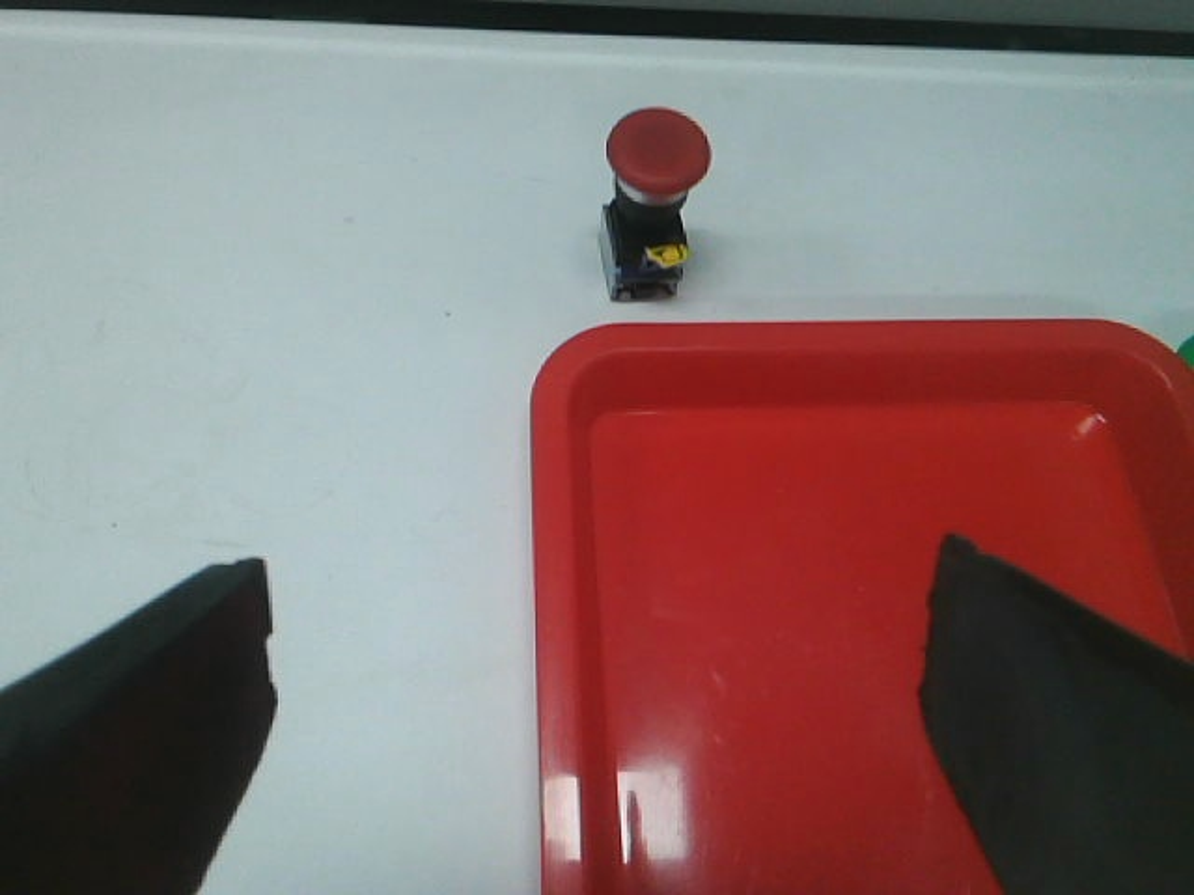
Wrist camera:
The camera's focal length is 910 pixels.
Give me the width of the red button, please. I need it in m.
Answer: 0.038 m
What's the depth of the red button in this frame (m)?
Answer: 0.338 m
